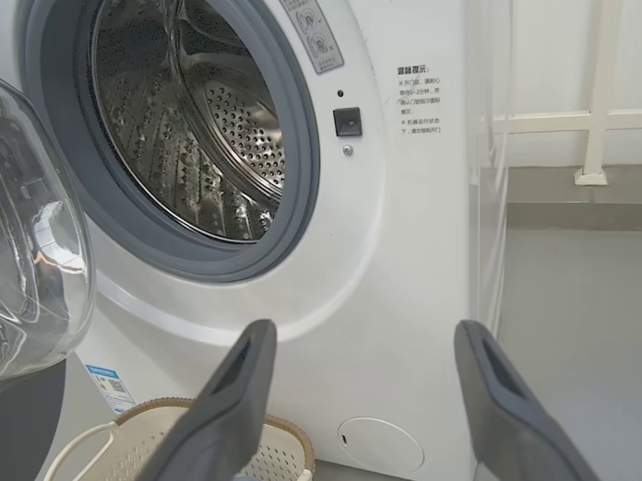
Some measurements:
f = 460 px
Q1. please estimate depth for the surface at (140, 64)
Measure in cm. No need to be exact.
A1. 58 centimeters

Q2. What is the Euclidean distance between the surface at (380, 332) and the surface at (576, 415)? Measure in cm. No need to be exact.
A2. 37 centimeters

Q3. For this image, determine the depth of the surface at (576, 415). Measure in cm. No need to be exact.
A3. 59 centimeters

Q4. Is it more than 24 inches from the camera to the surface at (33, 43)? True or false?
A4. false

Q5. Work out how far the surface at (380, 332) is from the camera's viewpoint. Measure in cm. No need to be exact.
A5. 42 centimeters

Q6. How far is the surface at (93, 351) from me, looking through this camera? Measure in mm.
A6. 650 millimeters

